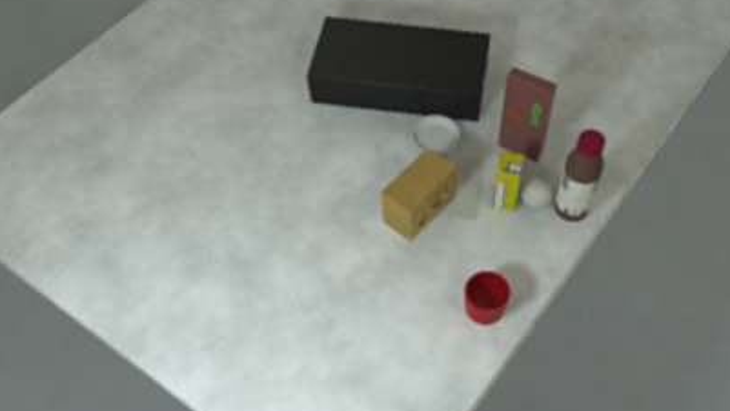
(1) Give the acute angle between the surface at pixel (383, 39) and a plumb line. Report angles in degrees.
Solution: 90
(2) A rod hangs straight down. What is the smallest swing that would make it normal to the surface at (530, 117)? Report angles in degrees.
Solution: 90
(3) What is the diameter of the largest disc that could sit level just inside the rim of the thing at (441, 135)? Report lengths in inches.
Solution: 2.4
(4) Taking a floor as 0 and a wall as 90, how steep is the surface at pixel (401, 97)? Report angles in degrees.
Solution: 90
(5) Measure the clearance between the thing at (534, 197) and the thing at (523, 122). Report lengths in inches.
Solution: 1.7
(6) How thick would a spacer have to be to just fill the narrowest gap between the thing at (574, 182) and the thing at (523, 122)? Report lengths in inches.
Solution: 2.3
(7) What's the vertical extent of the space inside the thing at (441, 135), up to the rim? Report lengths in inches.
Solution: 0.3
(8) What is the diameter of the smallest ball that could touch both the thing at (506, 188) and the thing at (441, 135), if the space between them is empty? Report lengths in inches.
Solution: 3.1
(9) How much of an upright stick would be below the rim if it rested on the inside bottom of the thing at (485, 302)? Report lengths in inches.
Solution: 1.3
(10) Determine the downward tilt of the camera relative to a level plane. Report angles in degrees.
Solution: 55
